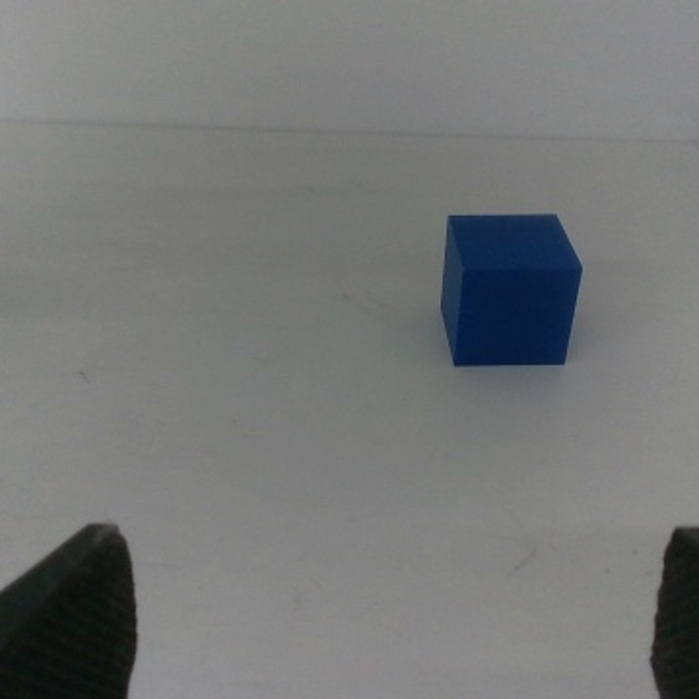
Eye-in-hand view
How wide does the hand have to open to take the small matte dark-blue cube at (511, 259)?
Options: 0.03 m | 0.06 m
0.06 m
